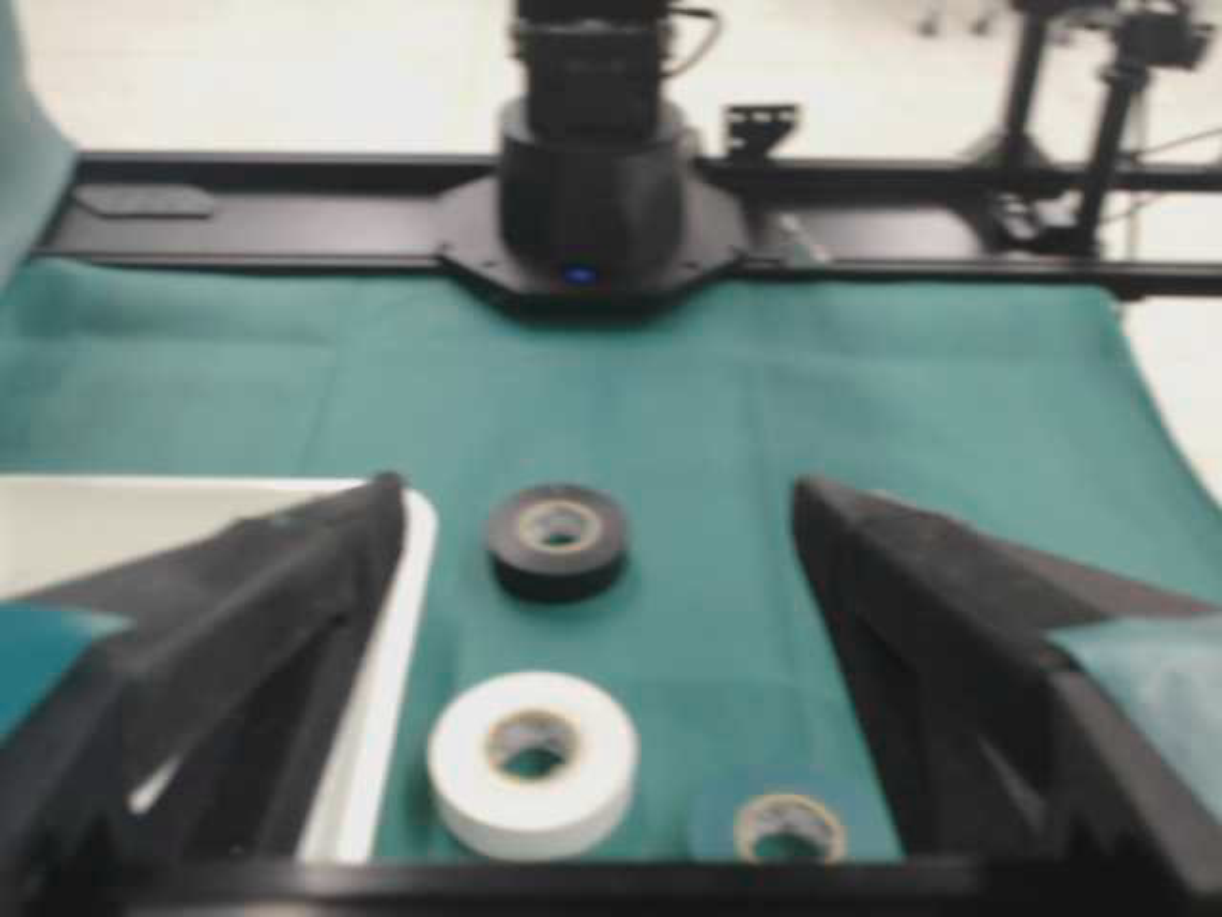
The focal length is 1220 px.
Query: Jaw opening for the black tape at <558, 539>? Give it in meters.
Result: approx. 0.064 m
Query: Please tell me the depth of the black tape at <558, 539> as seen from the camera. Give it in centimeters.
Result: approx. 58.2 cm
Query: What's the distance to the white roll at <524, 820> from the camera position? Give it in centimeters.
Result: approx. 43.4 cm
